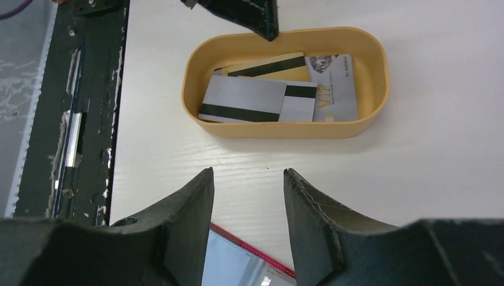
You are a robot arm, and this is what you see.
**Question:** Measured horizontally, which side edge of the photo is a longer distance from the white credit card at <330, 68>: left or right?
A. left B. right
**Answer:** A

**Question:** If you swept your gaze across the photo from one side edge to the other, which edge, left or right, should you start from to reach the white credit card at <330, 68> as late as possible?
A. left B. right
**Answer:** A

